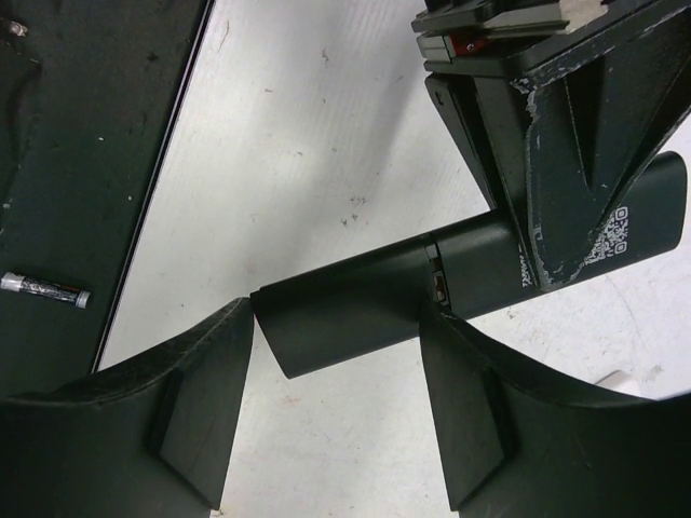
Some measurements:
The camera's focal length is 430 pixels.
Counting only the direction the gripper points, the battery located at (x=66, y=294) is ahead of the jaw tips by 0.06m.
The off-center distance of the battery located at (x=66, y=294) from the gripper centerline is 0.16m to the left.
